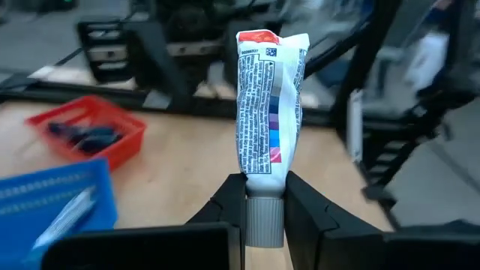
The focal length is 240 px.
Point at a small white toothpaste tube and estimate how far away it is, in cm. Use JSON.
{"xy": [272, 55], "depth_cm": 9.7}
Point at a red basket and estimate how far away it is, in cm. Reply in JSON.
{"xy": [87, 112], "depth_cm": 44.4}
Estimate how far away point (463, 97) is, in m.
0.530
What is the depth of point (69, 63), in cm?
246.8
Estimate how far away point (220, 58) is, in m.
0.243
